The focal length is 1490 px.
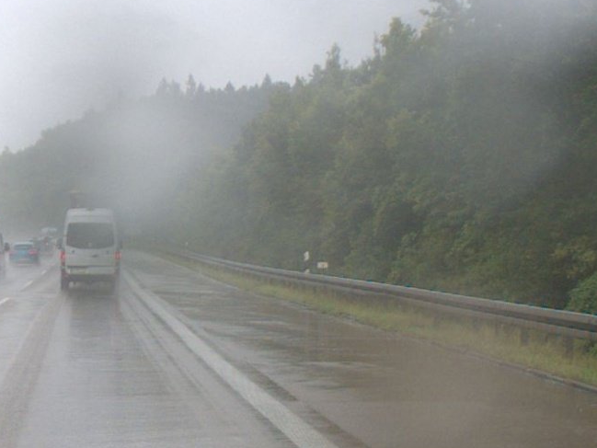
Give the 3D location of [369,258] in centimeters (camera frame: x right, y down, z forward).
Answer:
(232, 111, 5003)

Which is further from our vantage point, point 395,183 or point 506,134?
point 395,183

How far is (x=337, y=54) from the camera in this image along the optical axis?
3101 inches

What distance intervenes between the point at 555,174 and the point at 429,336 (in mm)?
9540

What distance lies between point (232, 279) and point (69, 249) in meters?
10.8

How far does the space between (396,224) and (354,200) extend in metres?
6.18

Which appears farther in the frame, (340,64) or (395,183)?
(340,64)

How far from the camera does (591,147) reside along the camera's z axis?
30494 millimetres

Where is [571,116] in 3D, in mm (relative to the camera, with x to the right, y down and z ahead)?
(5543, -2106, 31471)

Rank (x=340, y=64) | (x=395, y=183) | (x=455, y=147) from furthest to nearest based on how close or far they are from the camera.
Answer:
1. (x=340, y=64)
2. (x=395, y=183)
3. (x=455, y=147)

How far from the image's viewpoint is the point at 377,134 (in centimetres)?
5196

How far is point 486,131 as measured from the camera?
38.9m

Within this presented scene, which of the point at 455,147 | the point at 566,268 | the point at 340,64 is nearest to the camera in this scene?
the point at 566,268

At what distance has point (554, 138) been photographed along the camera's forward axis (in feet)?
107

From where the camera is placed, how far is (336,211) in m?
59.8

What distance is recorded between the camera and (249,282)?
53.5 meters

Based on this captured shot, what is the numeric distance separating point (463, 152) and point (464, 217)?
2150 millimetres

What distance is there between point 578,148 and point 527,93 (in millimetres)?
4692

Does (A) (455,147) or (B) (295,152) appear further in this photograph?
(B) (295,152)

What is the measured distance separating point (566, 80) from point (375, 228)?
18.6 meters

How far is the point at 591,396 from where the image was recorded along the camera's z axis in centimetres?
1712

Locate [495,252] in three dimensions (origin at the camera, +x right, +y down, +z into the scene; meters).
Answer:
(4.73, 0.67, 37.07)

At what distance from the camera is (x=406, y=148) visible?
44668 mm
